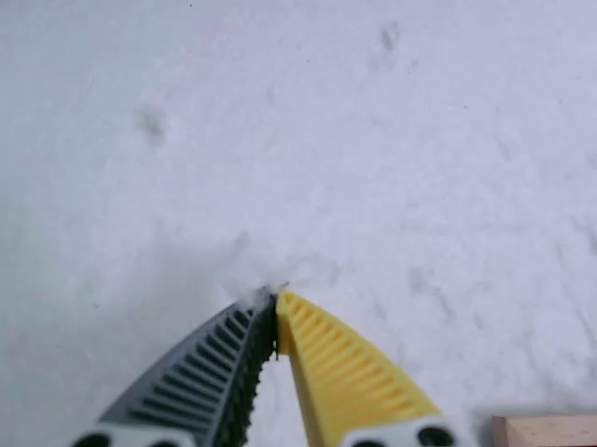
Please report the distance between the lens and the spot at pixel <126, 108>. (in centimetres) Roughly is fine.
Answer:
18 centimetres
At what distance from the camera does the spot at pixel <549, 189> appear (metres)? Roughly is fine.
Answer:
0.18 metres
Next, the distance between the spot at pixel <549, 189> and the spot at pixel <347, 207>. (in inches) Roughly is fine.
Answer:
3 inches
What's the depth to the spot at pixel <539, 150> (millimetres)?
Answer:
188 millimetres
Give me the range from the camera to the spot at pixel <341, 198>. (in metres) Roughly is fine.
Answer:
0.17 metres
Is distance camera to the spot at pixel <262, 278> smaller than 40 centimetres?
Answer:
yes
